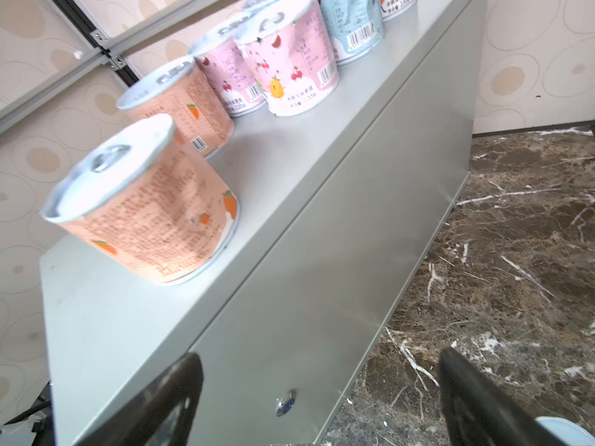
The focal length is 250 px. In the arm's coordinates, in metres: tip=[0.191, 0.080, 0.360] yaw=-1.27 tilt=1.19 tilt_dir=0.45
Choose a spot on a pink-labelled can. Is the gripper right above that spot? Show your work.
Pink-labelled can: pixel (283, 39)
Spot straight below the gripper: (404, 421)
Error right in the picture ~ -0.007 m
Error up in the picture ~ 0.193 m
Picture right, in the arm's axes = (cos(yaw), sin(yaw)) = (cos(-1.27), sin(-1.27)) = (0.296, -0.955)
Picture up, in the arm's axes = (-sin(yaw), cos(yaw)) = (0.955, 0.296)
Move = error right * picture right + error up * picture up = -0.007 * (0.296, -0.955) + 0.193 * (0.955, 0.296) = (0.182, 0.064) m
Target = tip + move = (0.191, 0.080) + (0.182, 0.064) = (0.373, 0.144) m
Distance to move = sqrt(0.182**2 + 0.064**2) = 0.193 m
Lined up (within 0.02 m)? 0.193 >= 0.02, so no
